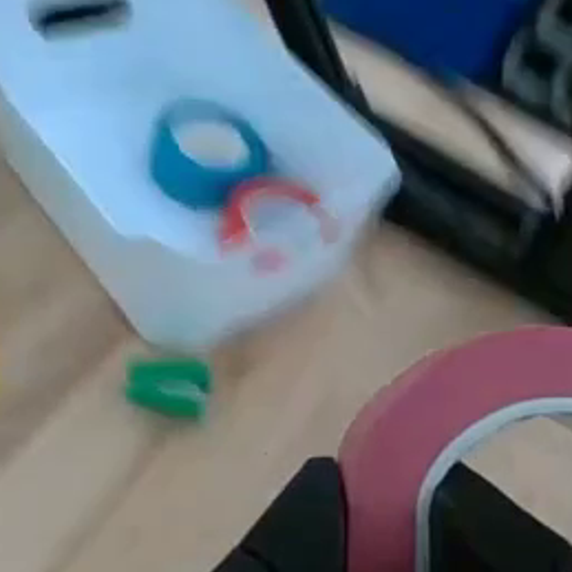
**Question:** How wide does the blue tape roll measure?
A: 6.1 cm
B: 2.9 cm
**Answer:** A

